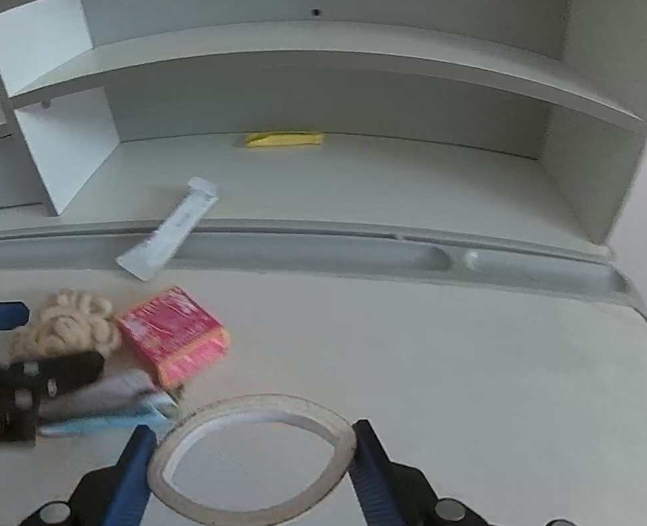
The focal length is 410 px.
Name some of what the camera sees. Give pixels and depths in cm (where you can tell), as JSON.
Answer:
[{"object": "shelf hutch", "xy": [318, 51], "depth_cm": 22.5}, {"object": "grey desk", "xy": [484, 377], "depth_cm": 20.3}, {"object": "white tape ring", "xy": [251, 460]}]

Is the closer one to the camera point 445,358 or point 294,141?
point 445,358

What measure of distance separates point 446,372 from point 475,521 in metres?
0.140

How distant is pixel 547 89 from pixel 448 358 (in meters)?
0.189

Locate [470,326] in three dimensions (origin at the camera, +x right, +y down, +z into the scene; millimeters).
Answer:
(88, 34, 230)

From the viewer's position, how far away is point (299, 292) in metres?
0.243

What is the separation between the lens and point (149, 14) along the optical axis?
0.319 m

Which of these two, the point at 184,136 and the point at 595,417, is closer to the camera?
the point at 595,417

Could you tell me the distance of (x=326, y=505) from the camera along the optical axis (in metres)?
0.152

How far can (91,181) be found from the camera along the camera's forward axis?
0.349 meters

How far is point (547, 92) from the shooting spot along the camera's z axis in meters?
0.227

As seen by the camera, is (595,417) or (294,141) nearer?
(595,417)

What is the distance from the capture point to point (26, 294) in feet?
0.778

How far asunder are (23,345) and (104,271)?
0.091 meters

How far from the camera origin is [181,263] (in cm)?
26.0

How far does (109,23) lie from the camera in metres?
0.318

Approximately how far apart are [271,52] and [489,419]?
0.238 meters

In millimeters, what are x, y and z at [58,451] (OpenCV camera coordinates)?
(-132, 92, 157)
